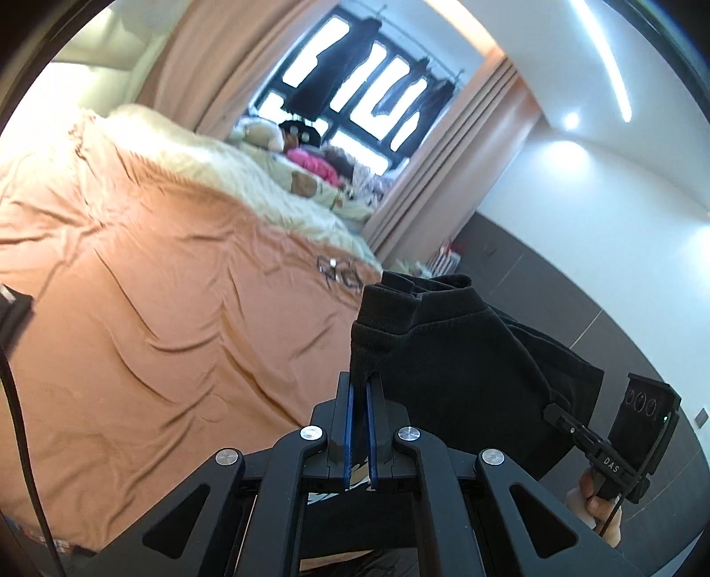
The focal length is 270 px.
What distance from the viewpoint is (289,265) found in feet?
2.96

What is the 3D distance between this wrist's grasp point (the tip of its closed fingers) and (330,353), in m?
0.56

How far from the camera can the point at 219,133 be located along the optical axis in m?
1.14

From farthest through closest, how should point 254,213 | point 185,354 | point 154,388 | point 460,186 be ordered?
point 460,186 → point 254,213 → point 185,354 → point 154,388

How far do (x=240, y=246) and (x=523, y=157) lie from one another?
229.4 centimetres

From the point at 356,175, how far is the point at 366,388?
6.312 feet

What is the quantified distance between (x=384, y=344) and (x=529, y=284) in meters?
1.84

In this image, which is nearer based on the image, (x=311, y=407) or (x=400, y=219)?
(x=311, y=407)

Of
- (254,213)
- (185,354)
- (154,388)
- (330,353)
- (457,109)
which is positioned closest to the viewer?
(154,388)

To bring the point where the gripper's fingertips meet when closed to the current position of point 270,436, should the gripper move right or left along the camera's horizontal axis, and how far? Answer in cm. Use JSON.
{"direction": "left", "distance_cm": 13.9}

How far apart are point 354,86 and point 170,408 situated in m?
2.73

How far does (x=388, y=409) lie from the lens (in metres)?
0.09

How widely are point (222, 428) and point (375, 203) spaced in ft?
6.05

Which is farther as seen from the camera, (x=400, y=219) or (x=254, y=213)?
(x=400, y=219)

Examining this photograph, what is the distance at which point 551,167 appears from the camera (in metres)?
1.52

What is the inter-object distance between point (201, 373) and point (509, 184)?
92.80 inches

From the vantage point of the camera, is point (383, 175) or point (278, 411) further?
point (383, 175)

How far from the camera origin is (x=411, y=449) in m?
0.07

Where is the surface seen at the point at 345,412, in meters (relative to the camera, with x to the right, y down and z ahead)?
(-0.003, 0.036, 0.088)

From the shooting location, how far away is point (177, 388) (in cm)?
34.6

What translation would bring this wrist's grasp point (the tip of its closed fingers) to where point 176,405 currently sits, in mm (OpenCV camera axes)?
(-268, 111, 194)

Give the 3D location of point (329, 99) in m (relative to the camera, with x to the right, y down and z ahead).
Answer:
(-0.198, -1.547, 1.591)

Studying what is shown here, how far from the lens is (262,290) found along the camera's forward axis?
706 millimetres

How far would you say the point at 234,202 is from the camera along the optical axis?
2.913 feet

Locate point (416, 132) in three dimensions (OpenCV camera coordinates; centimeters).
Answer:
(50.1, -146.3, 190.8)

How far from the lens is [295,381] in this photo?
0.53m

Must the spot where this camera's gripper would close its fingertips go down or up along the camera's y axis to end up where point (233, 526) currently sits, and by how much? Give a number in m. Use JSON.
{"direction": "down", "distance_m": 0.019}
